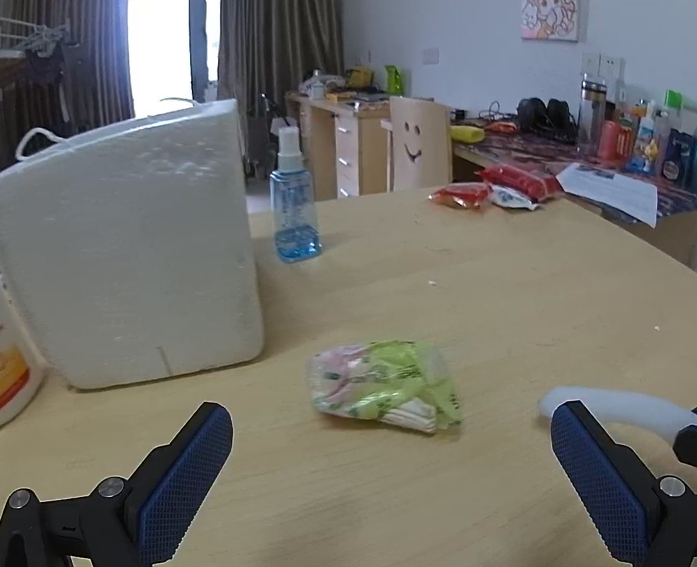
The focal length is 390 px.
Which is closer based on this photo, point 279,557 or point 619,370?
point 279,557

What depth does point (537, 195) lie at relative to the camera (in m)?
0.51

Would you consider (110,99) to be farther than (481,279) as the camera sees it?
Yes

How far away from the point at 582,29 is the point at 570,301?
3.997 ft

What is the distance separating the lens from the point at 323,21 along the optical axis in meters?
2.95

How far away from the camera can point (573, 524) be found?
0.14 metres

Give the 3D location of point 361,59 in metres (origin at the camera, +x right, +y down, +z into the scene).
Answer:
(0.060, -1.848, 2.795)

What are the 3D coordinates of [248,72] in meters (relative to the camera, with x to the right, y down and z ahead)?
(-0.935, -1.866, 2.995)

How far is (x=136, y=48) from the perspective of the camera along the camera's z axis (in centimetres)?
268.3

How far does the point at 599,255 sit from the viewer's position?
377mm

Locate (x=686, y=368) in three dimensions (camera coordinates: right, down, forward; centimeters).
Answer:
(26.7, 6.7, 21.3)

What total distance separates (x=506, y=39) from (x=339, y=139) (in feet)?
3.14

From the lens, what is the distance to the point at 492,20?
130.8cm

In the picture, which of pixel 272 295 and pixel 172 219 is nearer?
pixel 172 219

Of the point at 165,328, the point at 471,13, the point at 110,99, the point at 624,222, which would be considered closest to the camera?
the point at 165,328

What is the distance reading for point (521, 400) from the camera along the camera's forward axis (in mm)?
215

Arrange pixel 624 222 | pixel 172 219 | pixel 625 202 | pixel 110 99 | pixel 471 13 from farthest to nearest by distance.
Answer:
pixel 110 99 → pixel 471 13 → pixel 625 202 → pixel 624 222 → pixel 172 219

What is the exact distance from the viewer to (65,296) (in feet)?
0.63

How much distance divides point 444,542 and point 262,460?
104 millimetres

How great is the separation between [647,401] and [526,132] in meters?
1.20

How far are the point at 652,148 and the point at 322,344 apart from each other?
1004 mm

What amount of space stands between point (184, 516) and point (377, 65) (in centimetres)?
297.4

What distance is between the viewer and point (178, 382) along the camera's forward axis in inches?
9.53
